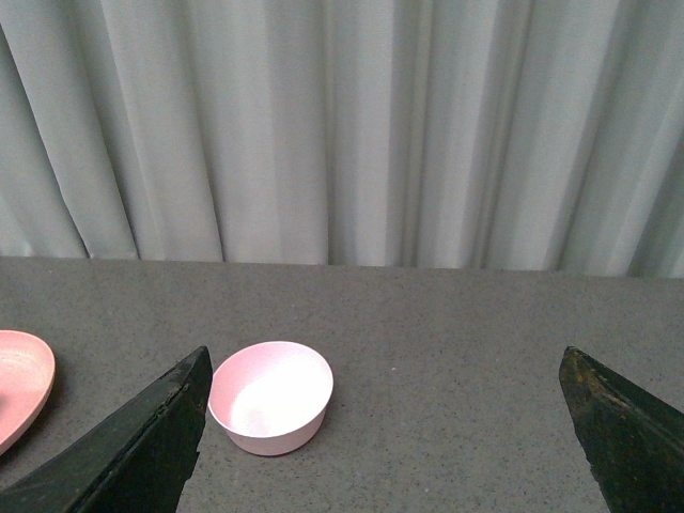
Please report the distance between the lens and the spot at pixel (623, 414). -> Depth: 7.9cm.
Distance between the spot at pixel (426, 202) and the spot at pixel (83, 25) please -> About 52.8cm apart.
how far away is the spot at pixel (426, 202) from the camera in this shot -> It's roughly 68.0cm from the lens.
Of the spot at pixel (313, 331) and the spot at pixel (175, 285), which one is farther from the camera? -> The spot at pixel (175, 285), it's more distant.
